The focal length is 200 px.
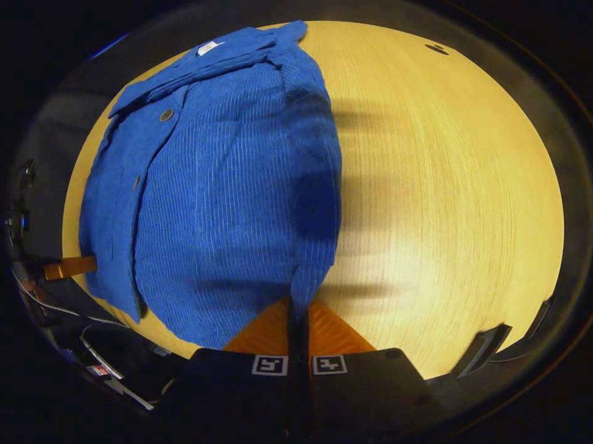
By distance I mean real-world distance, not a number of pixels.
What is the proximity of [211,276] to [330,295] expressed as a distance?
0.286 ft

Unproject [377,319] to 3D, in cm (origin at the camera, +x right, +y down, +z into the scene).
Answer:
(5.8, 7.9, 11.8)

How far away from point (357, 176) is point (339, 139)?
0.127ft

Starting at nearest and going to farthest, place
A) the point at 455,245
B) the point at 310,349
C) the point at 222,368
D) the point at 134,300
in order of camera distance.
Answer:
the point at 222,368, the point at 310,349, the point at 455,245, the point at 134,300

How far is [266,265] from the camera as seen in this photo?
0.418 feet

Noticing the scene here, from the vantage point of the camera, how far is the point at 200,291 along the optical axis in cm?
13.0

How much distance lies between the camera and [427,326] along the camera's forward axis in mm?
108

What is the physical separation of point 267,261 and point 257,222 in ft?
0.100

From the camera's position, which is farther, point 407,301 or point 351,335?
point 407,301

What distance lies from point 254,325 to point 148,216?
0.144 m

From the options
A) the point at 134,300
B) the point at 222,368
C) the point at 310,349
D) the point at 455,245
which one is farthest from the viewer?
the point at 134,300

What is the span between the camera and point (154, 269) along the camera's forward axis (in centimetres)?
13.8

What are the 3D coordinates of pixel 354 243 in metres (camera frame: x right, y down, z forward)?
(0.039, 0.016, 0.127)

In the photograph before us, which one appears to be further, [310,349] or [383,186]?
[383,186]

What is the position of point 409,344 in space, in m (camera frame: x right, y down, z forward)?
(0.090, 0.109, 0.108)

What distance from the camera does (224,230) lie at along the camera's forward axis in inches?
5.26

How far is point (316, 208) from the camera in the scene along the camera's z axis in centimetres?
12.5

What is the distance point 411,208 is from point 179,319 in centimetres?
21.5

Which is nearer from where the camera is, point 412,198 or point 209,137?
point 412,198

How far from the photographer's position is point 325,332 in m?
0.093

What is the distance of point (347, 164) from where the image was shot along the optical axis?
135 millimetres

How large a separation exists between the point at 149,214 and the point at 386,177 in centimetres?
20.2

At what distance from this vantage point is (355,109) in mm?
140
